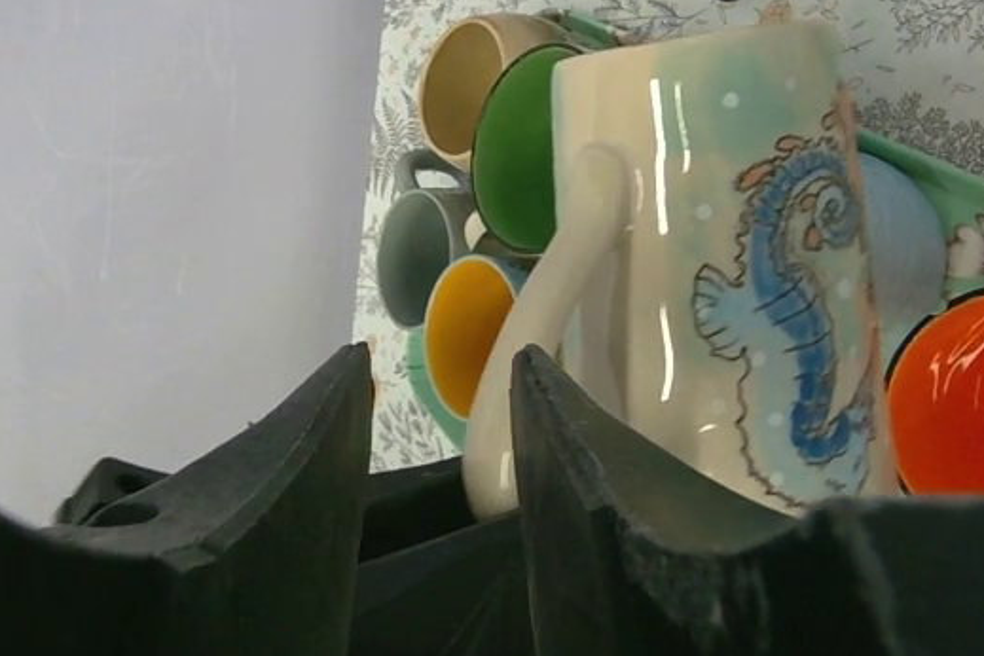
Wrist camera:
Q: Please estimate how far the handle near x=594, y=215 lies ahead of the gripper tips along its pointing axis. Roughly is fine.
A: 5 cm
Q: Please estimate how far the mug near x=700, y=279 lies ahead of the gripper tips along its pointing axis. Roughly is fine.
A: 4 cm
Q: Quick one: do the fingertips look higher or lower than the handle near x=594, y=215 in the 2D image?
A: lower
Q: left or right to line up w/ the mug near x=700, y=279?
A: right
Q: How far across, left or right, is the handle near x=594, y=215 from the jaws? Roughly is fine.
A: right: 4 cm
